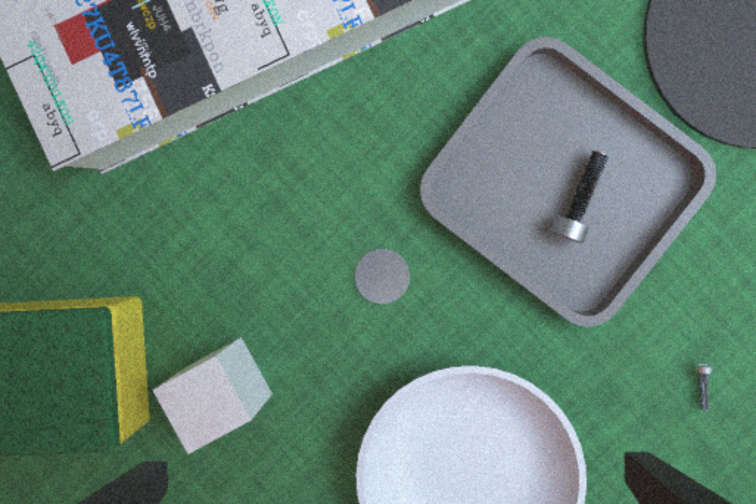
offset from gripper axis to the bowl located at x=470, y=479 (centimetres)	right 3.4 / down 7.2
jaw tips to the tray located at x=543, y=168 forward along the tool axis (centimetres)	13.0
the bolt located at x=581, y=201 relative offset (hand frame) (centimetres)	right 8.0 / up 5.7 / forward 11.8
the cube located at x=214, y=395 horizontal side vs hand	left
the bolt located at x=703, y=383 lateral position vs fingertips (centimetres)	right 13.8
the sponge located at x=71, y=375 depth along approach from the gripper tips (centimetres)	11.3
pre-approach TCP alignment for the tray located at x=543, y=168 (centimetres)	right 6.6 / up 7.1
